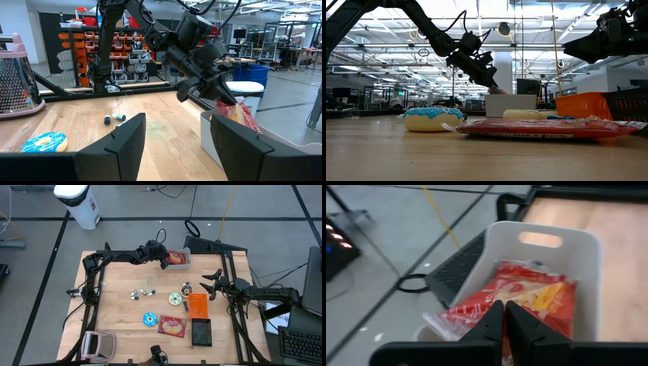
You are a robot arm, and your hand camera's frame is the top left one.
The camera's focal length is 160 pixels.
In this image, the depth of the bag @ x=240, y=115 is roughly 0.34 meters.
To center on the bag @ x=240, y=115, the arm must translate right.
